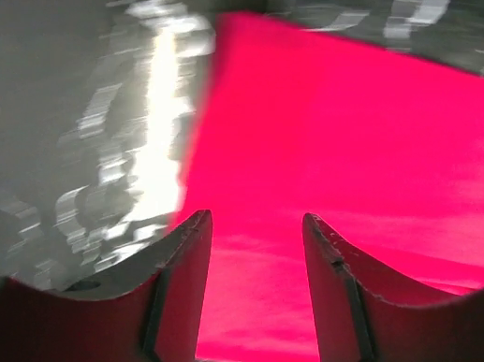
How far are the fingers' ends from the red cloth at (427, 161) (centimetres)? Answer in a sentence.
Answer: The gap from the gripper tips to the red cloth is around 9.8 centimeters.
